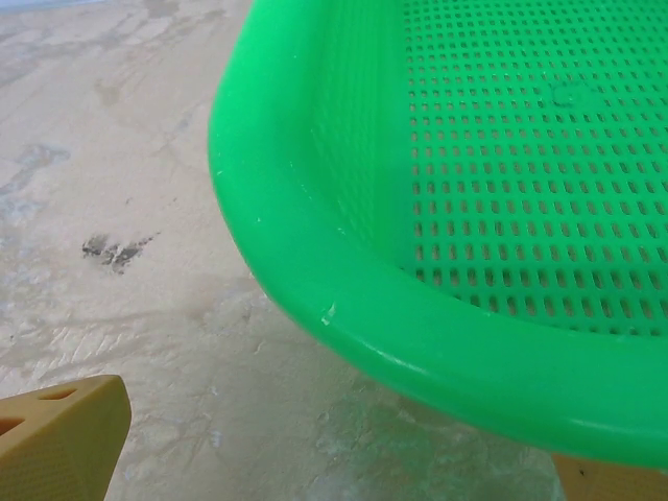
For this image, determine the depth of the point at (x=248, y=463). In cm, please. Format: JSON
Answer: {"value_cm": 13.2}
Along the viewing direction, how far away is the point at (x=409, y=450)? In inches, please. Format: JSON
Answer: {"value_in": 5.1}
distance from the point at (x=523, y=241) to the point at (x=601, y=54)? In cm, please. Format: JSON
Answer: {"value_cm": 14.0}
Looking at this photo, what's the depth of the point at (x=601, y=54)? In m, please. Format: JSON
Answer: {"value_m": 0.225}
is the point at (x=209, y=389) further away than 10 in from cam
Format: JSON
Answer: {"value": false}
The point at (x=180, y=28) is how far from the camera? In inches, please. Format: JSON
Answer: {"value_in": 12.0}
